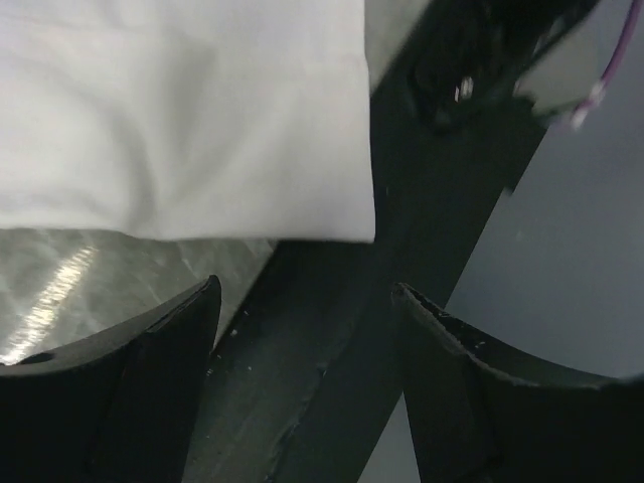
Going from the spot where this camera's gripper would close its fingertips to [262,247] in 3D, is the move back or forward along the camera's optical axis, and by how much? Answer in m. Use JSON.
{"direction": "forward", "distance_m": 0.087}

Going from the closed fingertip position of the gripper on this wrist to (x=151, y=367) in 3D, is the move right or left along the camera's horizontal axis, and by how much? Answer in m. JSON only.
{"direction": "left", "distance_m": 0.034}

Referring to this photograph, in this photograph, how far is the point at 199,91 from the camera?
22.7cm

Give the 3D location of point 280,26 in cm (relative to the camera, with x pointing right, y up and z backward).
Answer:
(-2.5, 13.5, -24.3)

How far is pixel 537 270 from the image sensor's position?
297mm

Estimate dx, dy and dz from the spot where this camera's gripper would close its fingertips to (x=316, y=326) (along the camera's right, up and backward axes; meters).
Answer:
(0.003, -0.033, -0.094)

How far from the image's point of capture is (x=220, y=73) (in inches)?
9.11

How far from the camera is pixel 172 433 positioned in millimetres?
105

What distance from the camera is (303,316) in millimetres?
241

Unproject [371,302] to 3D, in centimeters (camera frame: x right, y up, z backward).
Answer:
(3.3, -3.8, -25.4)

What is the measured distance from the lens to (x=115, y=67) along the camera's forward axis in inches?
8.44

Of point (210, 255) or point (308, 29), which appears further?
point (308, 29)

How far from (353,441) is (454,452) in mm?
187

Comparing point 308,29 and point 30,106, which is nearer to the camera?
point 30,106

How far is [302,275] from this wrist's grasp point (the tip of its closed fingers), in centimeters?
9.3

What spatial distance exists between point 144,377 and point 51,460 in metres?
0.03

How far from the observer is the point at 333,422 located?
24.4 centimetres

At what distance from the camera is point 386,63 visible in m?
0.26

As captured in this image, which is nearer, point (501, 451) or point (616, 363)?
point (501, 451)

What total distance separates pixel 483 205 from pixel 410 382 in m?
0.20

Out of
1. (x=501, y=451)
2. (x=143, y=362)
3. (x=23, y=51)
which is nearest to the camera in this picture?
(x=501, y=451)

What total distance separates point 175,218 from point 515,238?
0.778 ft

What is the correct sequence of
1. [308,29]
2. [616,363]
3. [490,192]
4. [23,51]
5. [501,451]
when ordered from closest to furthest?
[501,451], [23,51], [308,29], [490,192], [616,363]

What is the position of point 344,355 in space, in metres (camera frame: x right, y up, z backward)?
(0.015, -0.070, -0.248)

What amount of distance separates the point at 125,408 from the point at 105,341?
1.6 cm

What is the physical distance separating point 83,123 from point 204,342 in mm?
153

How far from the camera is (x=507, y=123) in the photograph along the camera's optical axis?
29.0 centimetres
